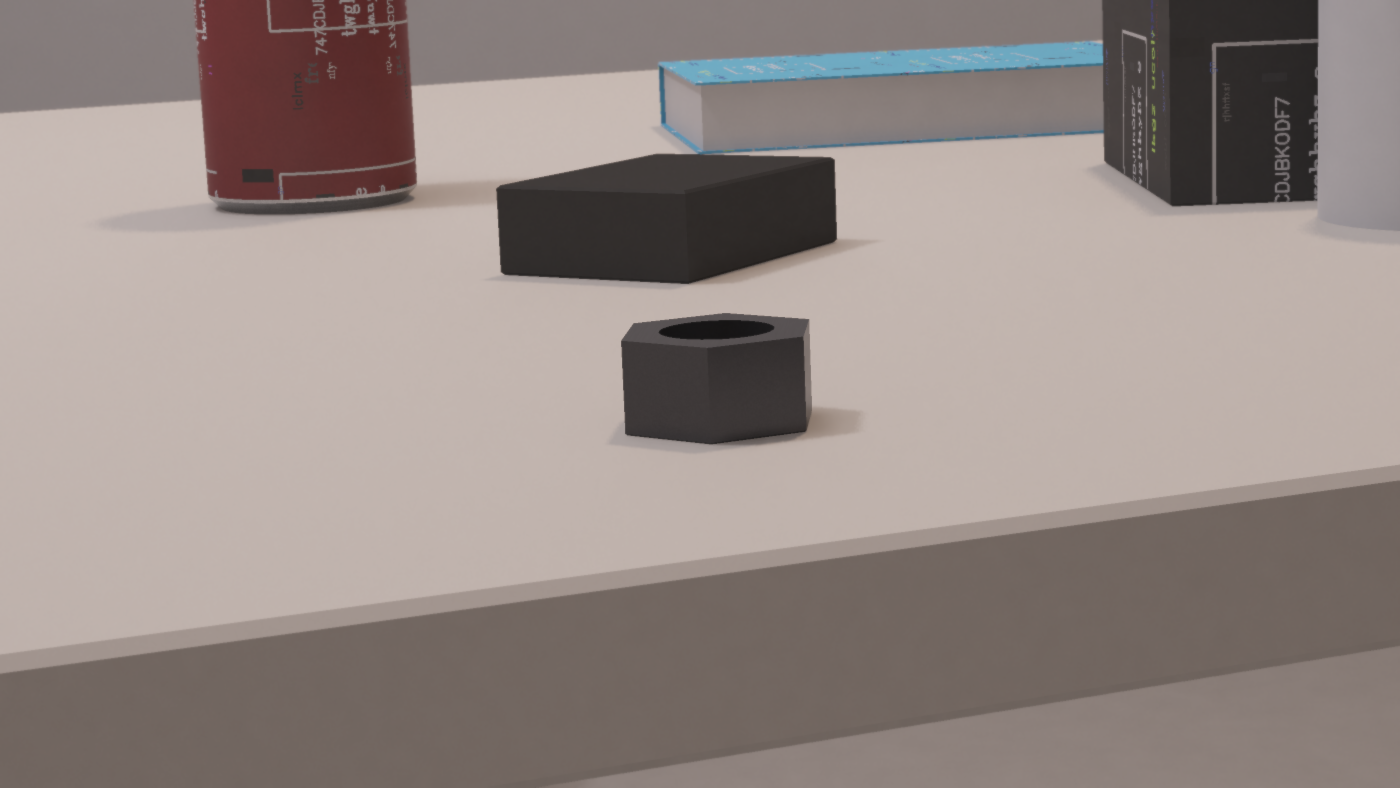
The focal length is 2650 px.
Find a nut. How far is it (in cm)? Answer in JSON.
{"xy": [717, 378], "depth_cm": 45.6}
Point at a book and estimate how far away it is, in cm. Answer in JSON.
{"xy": [883, 97], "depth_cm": 95.6}
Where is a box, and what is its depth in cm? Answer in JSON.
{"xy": [666, 217], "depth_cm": 64.1}
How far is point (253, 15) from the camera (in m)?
0.804
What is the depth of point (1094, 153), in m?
0.900
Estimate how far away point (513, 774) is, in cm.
37.3
